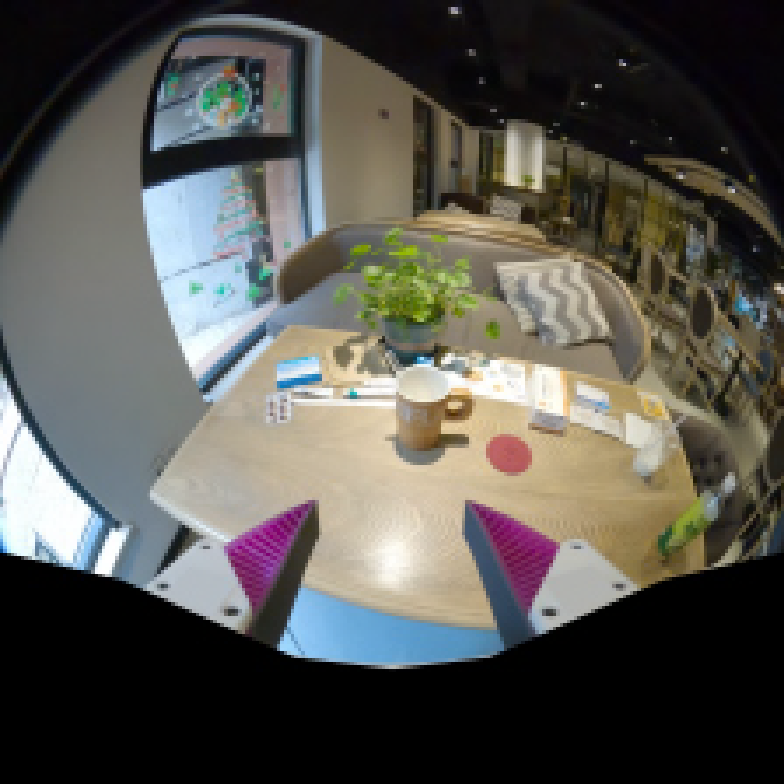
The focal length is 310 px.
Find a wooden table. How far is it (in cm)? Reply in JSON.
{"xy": [351, 491], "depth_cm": 47.4}
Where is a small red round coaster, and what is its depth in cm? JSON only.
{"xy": [509, 453], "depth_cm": 53.1}
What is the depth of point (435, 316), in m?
0.657
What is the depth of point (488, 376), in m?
0.701
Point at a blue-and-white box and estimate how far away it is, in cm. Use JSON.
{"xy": [299, 372], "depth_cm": 65.8}
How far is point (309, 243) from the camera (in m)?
1.429
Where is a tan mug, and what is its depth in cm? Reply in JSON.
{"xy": [425, 414], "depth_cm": 46.4}
